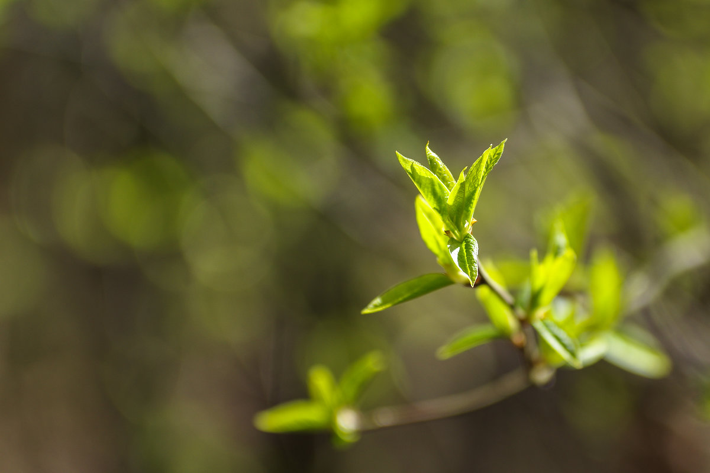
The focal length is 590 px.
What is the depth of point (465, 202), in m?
0.104
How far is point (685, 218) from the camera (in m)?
0.217
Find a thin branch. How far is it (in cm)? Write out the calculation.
Location: (445, 404)
Edges: (358, 427), (529, 381)
Size in pixels = √((529 - 358)² + (427 - 381)²) = 177 px
Physical size ≈ 4.7 cm
Depth = focal length × physical size / size in pixels = 590 × 4.7 / 177 = 15.7 cm
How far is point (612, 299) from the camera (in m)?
0.148
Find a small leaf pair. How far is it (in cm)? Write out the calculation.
Location: (325, 402)
Edges: (264, 430), (383, 368)
Size in pixels = √((383 - 264)² + (430 - 368)²) = 134 px
Physical size ≈ 3.5 cm
Depth = focal length × physical size / size in pixels = 590 × 3.5 / 134 = 15.4 cm
